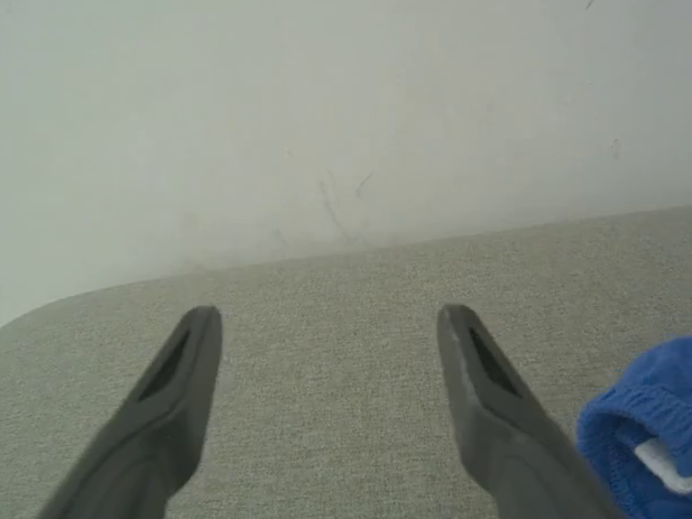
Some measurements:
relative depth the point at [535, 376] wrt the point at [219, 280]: -15.4 centimeters.
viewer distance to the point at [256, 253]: 55.9 centimeters.
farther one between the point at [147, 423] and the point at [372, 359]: The point at [372, 359].
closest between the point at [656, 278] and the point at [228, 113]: The point at [656, 278].
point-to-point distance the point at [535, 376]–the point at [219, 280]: 24.6 centimeters.
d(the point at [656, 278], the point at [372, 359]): 16.7 centimeters.
